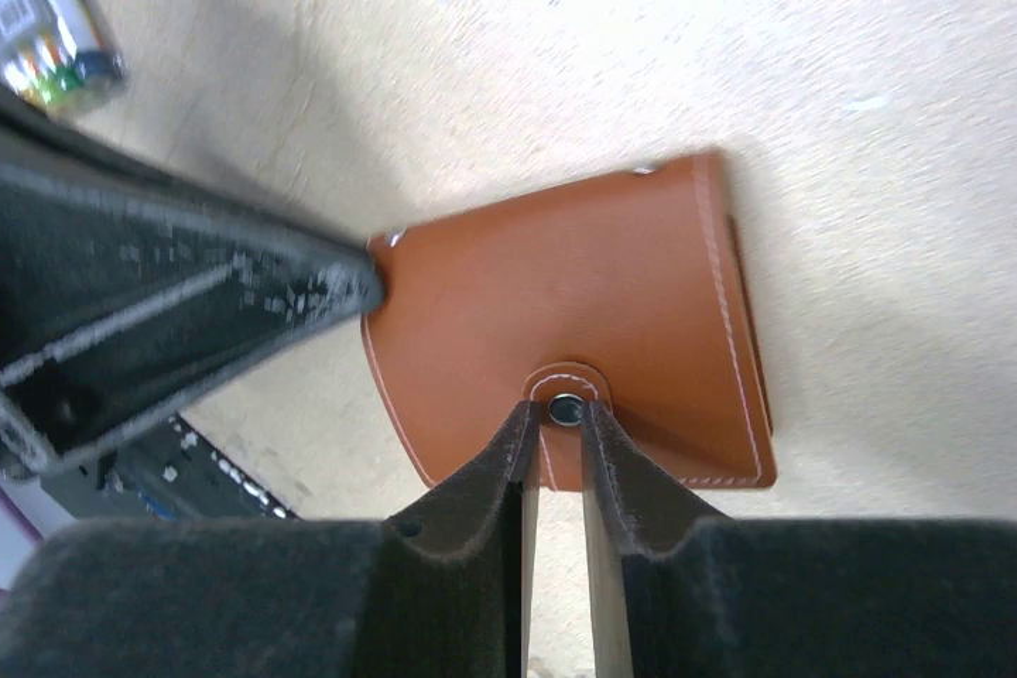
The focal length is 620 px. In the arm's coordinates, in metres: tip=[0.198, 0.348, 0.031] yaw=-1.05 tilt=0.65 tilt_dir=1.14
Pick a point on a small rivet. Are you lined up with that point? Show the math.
Small rivet: pixel (568, 403)
Spot straight below the gripper: (562, 408)
Error right in the image ≈ 0.002 m
Error up in the image ≈ 0.001 m
Image right, in the arm's axes = (cos(yaw), sin(yaw)) = (cos(-1.05), sin(-1.05)) = (0.498, -0.867)
Image up, in the arm's axes = (-sin(yaw), cos(yaw)) = (0.867, 0.498)
Move = error right × image right + error up × image up = 0.002 × (0.498, -0.867) + 0.001 × (0.867, 0.498) = (0.002, -0.001) m
Goal = tip + move = (0.198, 0.348) + (0.002, -0.001) = (0.200, 0.347) m
Length of the move = √(0.002² + (-0.001)²) = 0.002 m
Lined up (within 0.02 m)? 0.002 < 0.02, so yes
